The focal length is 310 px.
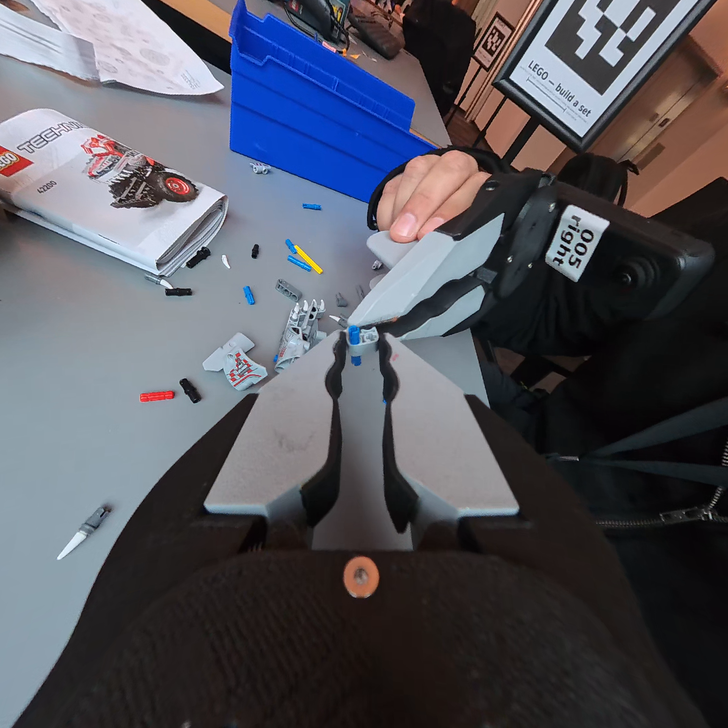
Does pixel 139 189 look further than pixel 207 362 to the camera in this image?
Yes

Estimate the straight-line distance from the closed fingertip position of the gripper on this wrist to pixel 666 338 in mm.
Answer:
309

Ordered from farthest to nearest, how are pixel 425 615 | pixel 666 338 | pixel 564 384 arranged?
pixel 564 384
pixel 666 338
pixel 425 615

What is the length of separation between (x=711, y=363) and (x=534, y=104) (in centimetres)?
66.6

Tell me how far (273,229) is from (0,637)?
0.315 m

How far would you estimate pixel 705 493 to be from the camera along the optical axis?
0.228 m

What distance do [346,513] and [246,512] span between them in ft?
0.443

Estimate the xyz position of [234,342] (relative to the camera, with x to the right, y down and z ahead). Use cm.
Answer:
(-9.0, -1.5, 21.2)

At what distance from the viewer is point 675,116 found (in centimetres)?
395.9

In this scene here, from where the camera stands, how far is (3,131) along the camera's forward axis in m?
0.202

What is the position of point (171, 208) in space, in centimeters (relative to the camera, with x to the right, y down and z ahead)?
(-14.6, -11.8, 23.1)

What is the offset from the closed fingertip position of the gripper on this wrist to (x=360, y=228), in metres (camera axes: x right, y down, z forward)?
(-0.005, -0.161, 0.243)

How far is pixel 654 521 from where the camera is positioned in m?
0.242

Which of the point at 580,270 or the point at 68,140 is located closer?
the point at 580,270

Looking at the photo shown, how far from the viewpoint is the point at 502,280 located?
19.9cm

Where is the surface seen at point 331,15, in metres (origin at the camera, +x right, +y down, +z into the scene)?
(-0.067, -0.725, 0.635)

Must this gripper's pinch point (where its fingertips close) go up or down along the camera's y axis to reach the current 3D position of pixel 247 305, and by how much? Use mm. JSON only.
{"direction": "up", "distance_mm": 32}

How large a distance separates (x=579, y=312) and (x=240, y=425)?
16.70 inches

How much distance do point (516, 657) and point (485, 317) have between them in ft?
1.305

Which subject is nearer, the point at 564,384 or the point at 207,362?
the point at 207,362

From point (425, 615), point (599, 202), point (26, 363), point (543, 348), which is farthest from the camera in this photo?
point (543, 348)

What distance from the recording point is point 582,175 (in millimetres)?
948

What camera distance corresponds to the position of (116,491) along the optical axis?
5.67 inches

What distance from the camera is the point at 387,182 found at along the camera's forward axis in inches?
8.83

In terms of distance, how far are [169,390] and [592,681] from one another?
0.666ft

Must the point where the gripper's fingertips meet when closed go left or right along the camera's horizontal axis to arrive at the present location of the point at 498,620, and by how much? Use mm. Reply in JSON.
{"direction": "right", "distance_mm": 20}

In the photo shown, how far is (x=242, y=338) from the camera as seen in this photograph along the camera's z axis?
21.6 cm
